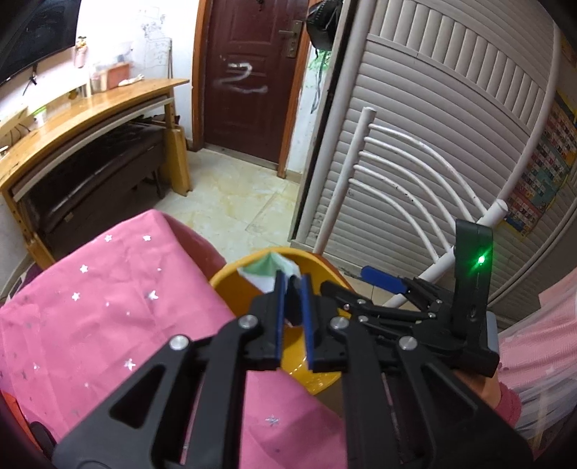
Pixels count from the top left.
### Please compute the straight-line distance between point x=273, y=139 and the pink-covered table near x=108, y=289. [cm] Answer in a sentence.
I get 155.9 cm.

### Between point x=476, y=175 and point x=315, y=409, how far is it? [cm] Answer in a sentence.
They're about 85.5 cm apart.

### Give me the range from the camera to the pink-covered table near x=108, y=289. [cm] Answer in a sentence.
The depth is 15.5 cm.

### Quick check: how far is point x=175, y=53 from point x=146, y=116? [cm] Tell me briefly.
Estimated: 64.9 cm.

### Please report the distance between the lens and point x=175, y=53. [cm] Tell me briefly.
Looks like 120.5 cm.

